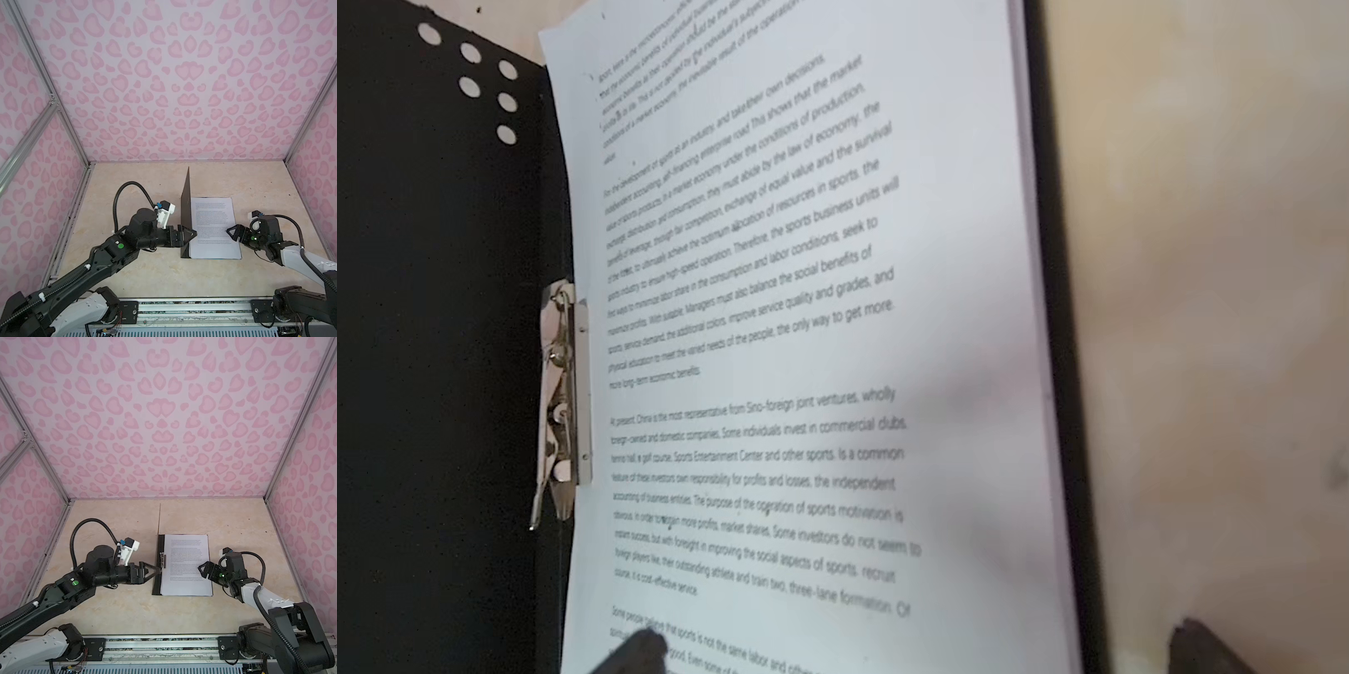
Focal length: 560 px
1. Compute the up-down displacement of the files at pixel 812,271 from the gripper's pointing axis in the end effector's frame.
3.6 centimeters up
2. How far off is the metal clip at pixel 566,399 from whoever took this picture?
22.4 centimeters
3. For the files at pixel 812,271, what's the left/right correction for the gripper?
2.5 centimeters to the left
4. sideways offset the metal clip at pixel 566,399 vs gripper
13.7 centimeters to the left
5. How far forward is the files at pixel 812,271, measured from the fingertips along where the gripper points?
7.7 centimeters
